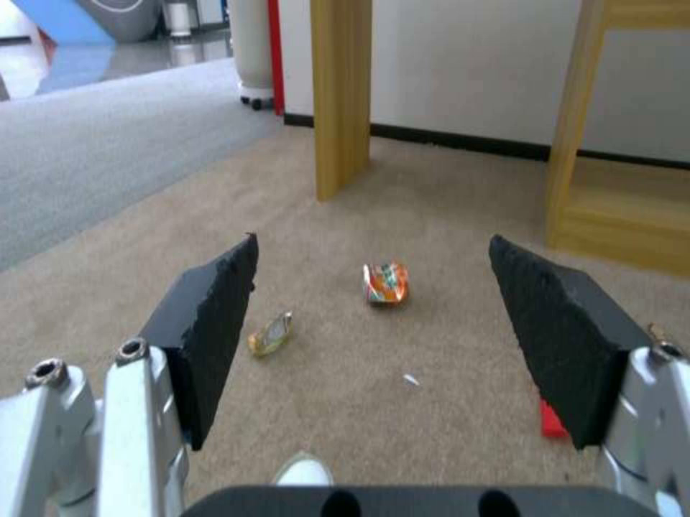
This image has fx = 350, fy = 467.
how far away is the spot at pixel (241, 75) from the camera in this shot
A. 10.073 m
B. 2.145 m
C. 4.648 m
B. 2.145 m
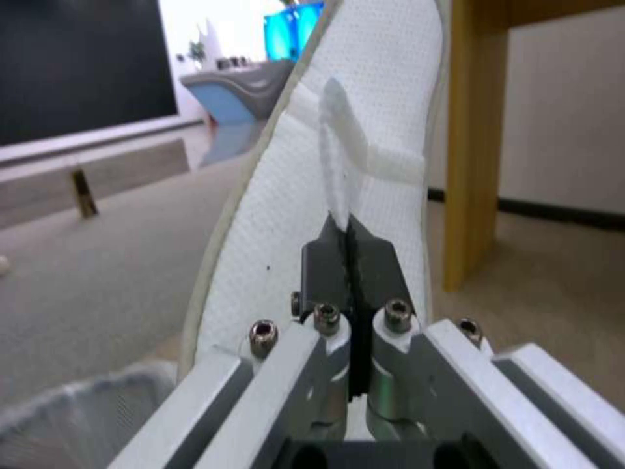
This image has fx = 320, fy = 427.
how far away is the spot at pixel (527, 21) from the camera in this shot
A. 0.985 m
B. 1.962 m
A. 0.985 m
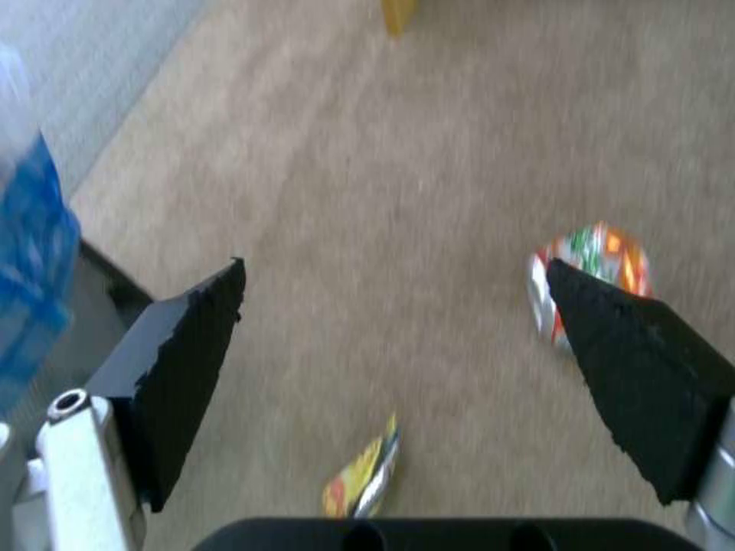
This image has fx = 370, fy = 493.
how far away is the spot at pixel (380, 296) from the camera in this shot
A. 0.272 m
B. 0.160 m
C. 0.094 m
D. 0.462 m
D. 0.462 m
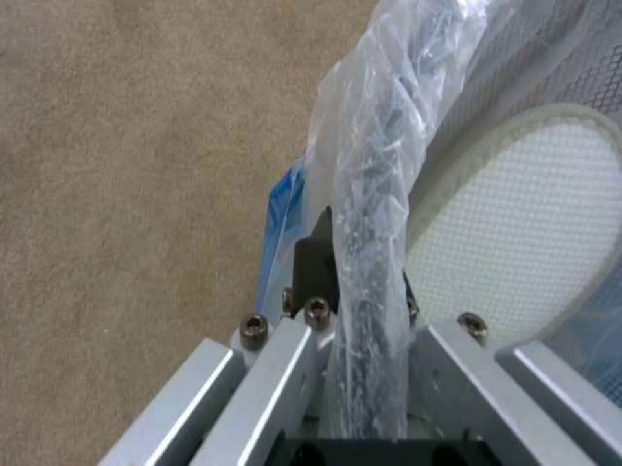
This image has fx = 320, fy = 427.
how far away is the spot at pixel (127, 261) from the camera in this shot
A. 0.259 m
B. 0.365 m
B. 0.365 m
